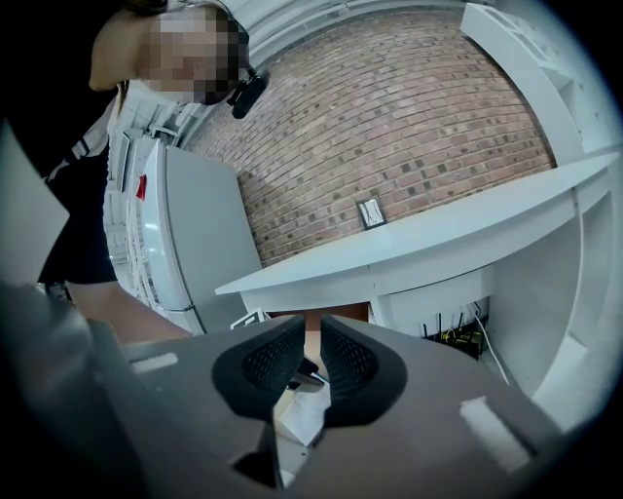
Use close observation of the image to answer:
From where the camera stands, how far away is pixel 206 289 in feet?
1.920

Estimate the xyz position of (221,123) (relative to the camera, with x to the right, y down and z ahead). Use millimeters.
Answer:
(-874, -1190, 1060)

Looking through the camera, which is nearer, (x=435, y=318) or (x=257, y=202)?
(x=435, y=318)

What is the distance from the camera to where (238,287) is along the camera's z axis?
0.887ft

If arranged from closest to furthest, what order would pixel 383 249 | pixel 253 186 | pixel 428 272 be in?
pixel 383 249
pixel 428 272
pixel 253 186

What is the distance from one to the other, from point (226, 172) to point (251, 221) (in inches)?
15.28

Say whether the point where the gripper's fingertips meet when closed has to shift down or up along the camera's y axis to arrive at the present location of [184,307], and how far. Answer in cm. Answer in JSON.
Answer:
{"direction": "down", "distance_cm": 20.4}

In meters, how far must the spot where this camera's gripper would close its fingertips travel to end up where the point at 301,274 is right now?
0.097

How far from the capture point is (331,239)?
2.671 ft

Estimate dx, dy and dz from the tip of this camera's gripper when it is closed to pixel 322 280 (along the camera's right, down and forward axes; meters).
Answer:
(0.027, 0.009, 0.153)

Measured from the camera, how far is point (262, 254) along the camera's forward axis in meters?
1.036

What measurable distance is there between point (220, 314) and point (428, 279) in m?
0.791

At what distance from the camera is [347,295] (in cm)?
24.7

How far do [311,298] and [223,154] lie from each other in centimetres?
144.6

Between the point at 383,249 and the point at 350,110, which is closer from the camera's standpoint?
the point at 383,249

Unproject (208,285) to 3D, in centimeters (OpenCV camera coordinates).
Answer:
(-48.2, 18.6, 60.3)

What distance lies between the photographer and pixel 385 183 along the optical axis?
659 mm

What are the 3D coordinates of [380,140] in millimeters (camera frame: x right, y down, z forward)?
(354, -540, 630)

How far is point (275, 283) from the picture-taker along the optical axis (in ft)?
0.735

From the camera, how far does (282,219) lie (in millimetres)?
923

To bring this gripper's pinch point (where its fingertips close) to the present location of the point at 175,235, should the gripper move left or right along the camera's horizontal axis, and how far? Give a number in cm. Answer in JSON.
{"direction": "left", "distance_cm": 59.0}

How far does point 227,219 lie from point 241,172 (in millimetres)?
456

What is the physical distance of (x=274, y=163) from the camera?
0.887 m

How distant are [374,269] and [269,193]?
895 millimetres

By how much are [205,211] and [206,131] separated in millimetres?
1302

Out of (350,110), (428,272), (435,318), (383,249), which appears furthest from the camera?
(350,110)
